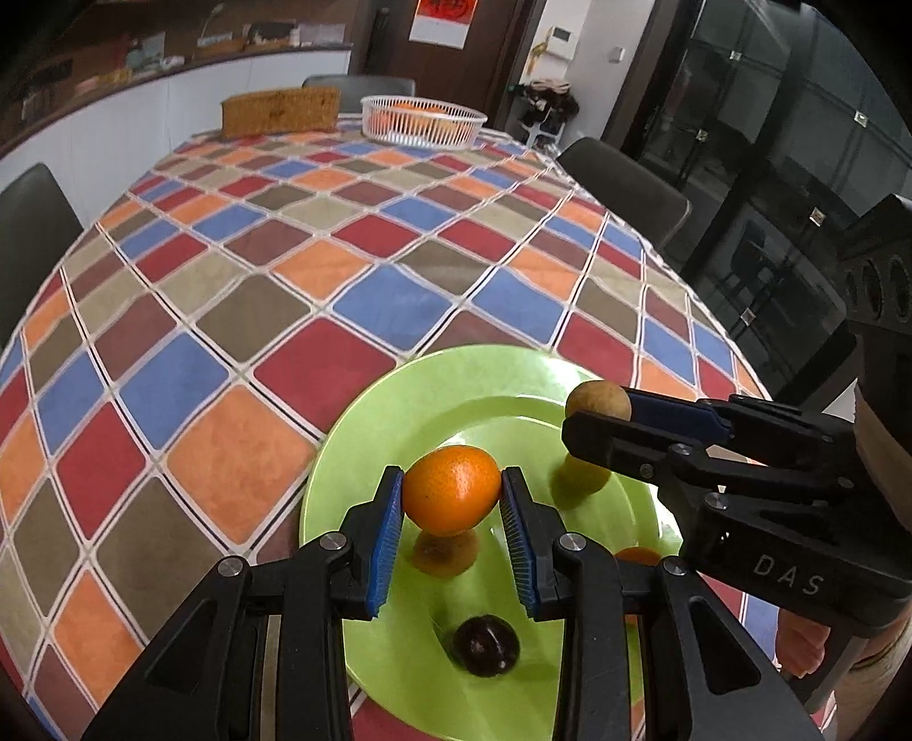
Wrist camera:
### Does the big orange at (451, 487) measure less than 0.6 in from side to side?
nope

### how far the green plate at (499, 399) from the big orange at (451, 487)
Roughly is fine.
~4 in

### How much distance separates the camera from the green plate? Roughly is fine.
~8 in

